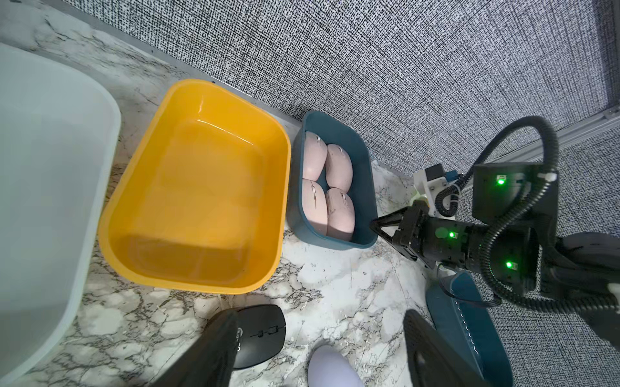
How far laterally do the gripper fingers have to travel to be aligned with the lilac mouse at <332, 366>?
Right: 0.8 in.
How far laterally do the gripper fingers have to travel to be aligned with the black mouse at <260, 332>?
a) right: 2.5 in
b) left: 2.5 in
b
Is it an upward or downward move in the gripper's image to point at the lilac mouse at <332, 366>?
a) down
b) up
a
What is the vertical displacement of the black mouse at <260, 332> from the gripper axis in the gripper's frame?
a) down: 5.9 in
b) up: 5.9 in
a
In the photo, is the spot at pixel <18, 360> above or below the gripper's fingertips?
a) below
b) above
a
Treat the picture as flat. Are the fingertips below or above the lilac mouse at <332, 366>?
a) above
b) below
a
